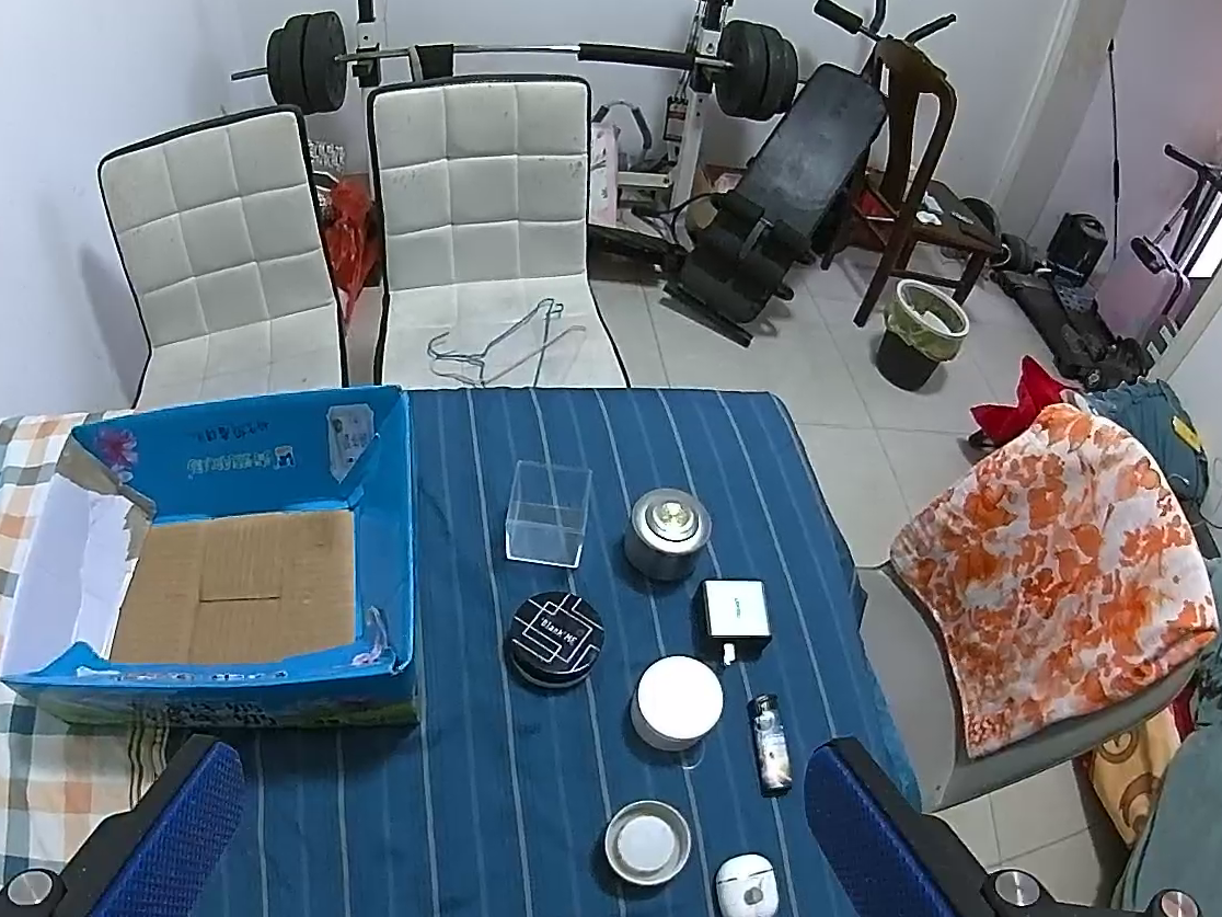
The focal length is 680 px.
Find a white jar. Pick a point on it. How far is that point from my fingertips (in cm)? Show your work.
Where the fingertips would meet: at (527, 736), depth ~ 12.9 cm
White jar: at (678, 703), depth ~ 49.2 cm
Ahead = object depth - fingertip depth = 49.2 - 12.9 = 36.3 cm
Right of the fingertips ~ 11.7 cm
Down from the fingertips ~ 7.9 cm
Straight-line distance = sqrt(ahead**2 + right**2 + down**2) = sqrt(36.3**2 + 11.7**2 + 7.9**2) = 38.9 cm
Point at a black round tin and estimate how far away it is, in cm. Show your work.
Pixel: (555, 640)
Opposite edges: (504, 640), (603, 640)
Size in pixels = 603 - 504 = 99 px
Physical size ~ 7.9 cm
Distance from the camera = focal length * physical size / size in pixels = 680 * 7.9 / 99 = 54.3 cm
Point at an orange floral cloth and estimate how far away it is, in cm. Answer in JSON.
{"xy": [1064, 561], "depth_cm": 63.9}
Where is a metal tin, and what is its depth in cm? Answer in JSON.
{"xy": [665, 534], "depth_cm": 55.7}
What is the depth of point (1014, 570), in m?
0.72
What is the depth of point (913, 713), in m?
0.82
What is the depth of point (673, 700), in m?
0.49
